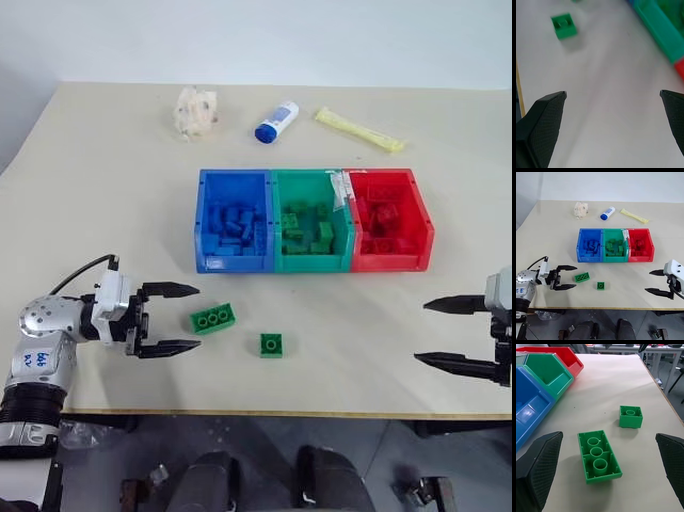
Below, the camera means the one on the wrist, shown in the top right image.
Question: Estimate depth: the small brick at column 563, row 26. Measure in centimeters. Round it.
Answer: The camera is separated from the small brick at column 563, row 26 by 23 cm.

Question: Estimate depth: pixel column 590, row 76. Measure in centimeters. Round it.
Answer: The camera is separated from pixel column 590, row 76 by 22 cm.

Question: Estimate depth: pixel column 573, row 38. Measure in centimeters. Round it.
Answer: The camera is separated from pixel column 573, row 38 by 25 cm.

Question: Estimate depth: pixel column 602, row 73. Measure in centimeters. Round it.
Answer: The camera is separated from pixel column 602, row 73 by 22 cm.

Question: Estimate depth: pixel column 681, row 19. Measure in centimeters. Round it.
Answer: The camera is separated from pixel column 681, row 19 by 24 cm.

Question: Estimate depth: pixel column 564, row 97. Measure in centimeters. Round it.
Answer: The camera is separated from pixel column 564, row 97 by 10 cm.

